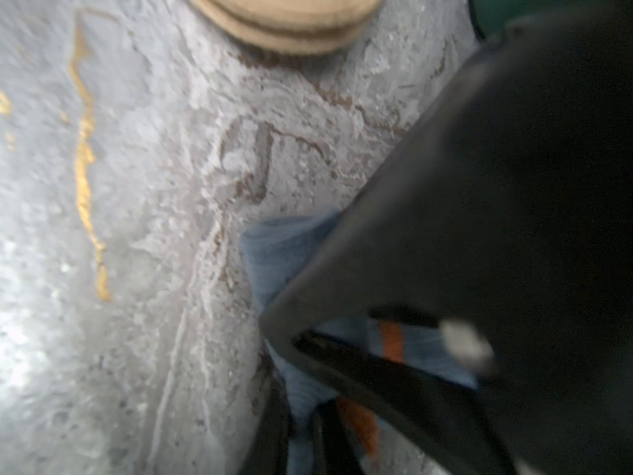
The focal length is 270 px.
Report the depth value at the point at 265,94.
Maybe 3.4 in.
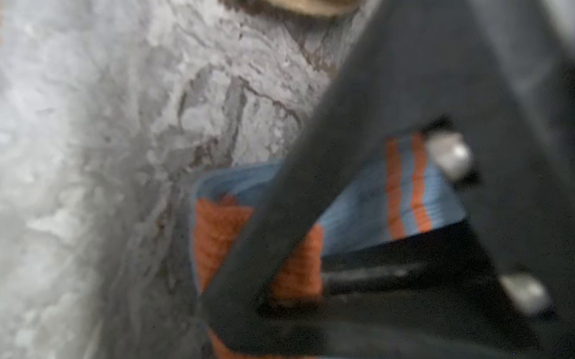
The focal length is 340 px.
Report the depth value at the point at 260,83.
Maybe 3.7 in.
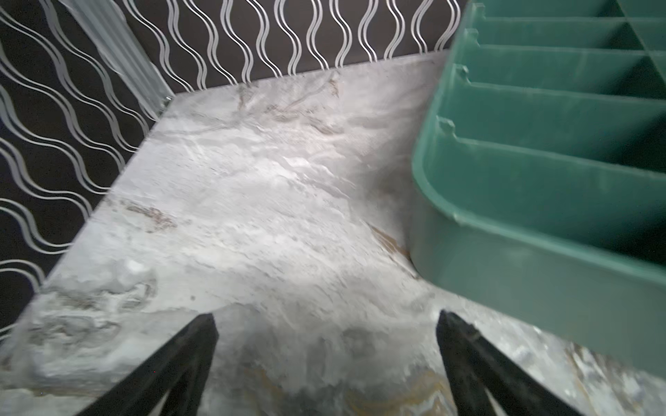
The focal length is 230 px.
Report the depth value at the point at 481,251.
Maybe 3.8 in.
